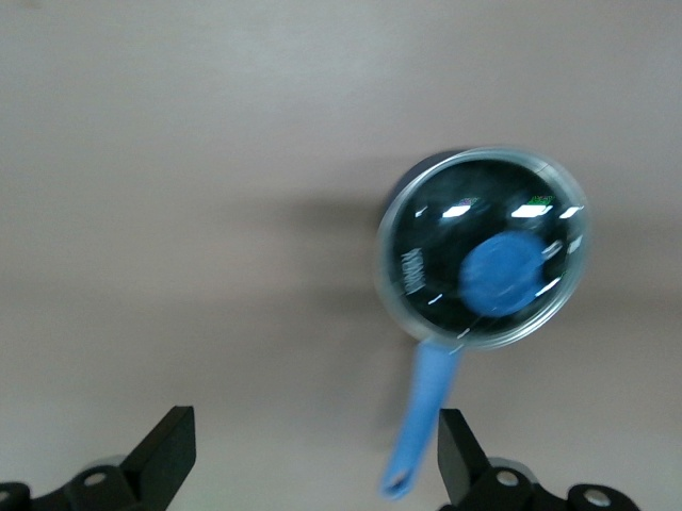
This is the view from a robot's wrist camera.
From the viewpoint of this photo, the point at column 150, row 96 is 0.378 m away.
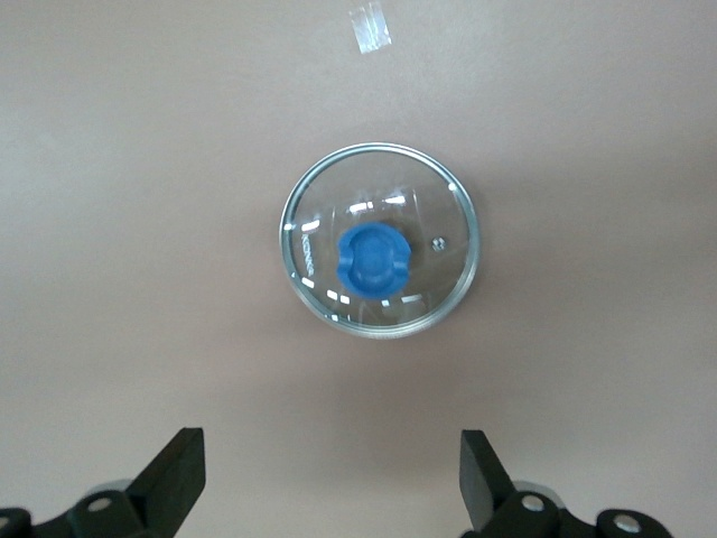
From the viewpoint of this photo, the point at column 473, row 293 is 0.381 m away.
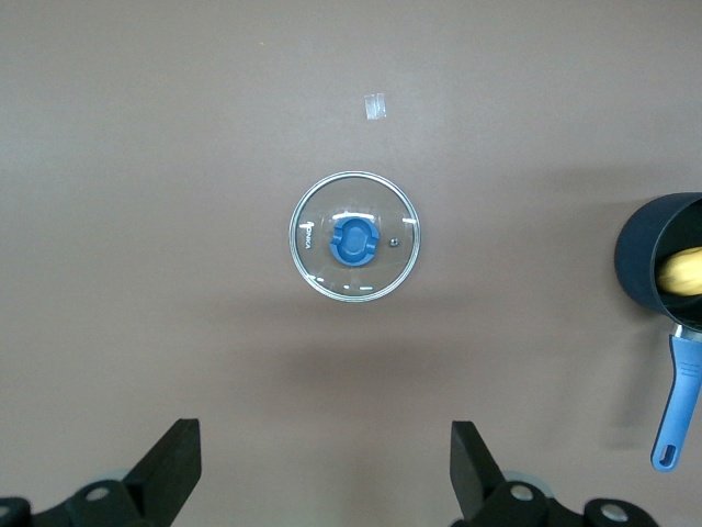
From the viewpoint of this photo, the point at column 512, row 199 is 0.552 m away.
